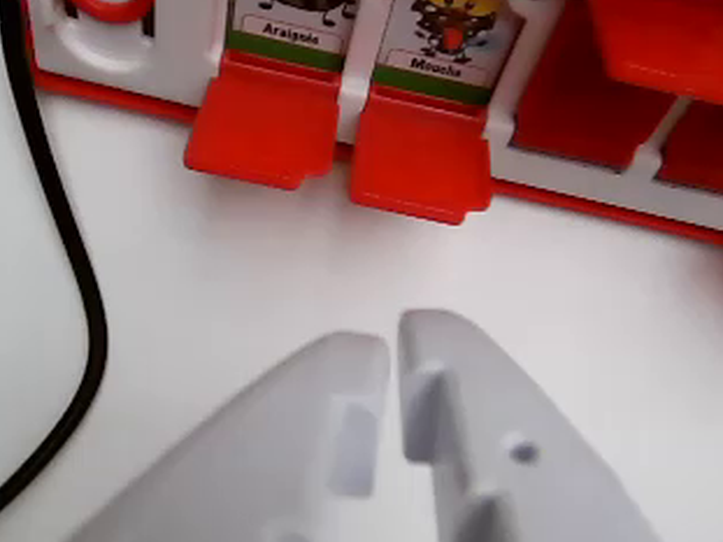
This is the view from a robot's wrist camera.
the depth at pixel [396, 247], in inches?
~8 inches.
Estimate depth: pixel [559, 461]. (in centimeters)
~8 centimeters.
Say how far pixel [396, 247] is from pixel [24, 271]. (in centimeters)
~9 centimeters.
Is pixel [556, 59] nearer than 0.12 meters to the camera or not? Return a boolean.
False
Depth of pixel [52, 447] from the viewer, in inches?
~7 inches.
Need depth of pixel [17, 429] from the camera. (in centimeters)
~19 centimeters.
